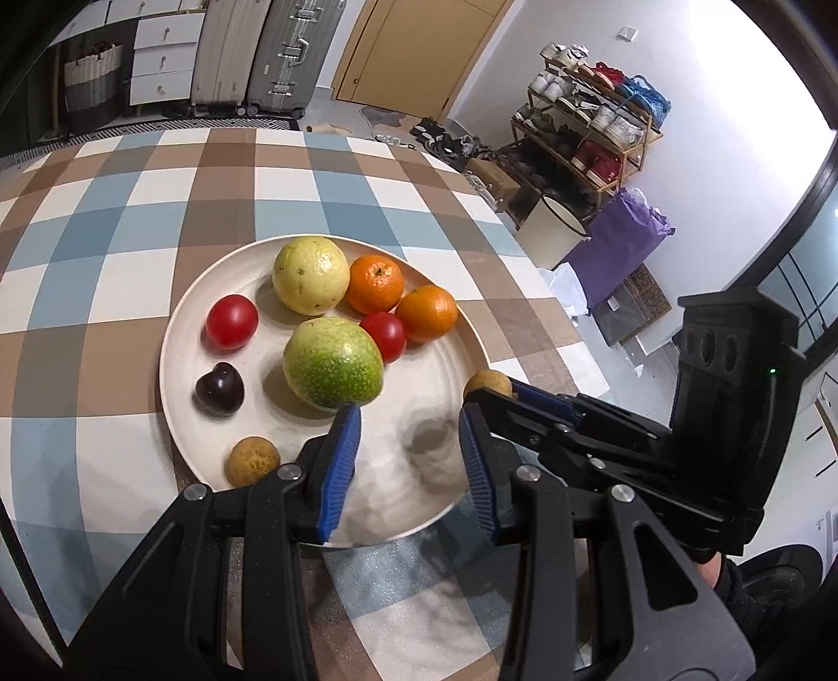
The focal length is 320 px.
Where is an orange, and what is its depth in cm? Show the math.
Position in the image: (429, 310)
Endpoints: (416, 289), (439, 336)
Apparent size = √((439 − 416)² + (336 − 289)²) = 52 px
Real size ≈ 4.0 cm
Distance from the camera = focal length × real size / apparent size = 320 × 4.0 / 52 = 24.6 cm
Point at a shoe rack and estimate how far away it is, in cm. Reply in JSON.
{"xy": [632, 159], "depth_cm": 126.4}
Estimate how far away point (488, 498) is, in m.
0.073
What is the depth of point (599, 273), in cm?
141.7
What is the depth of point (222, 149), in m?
0.338
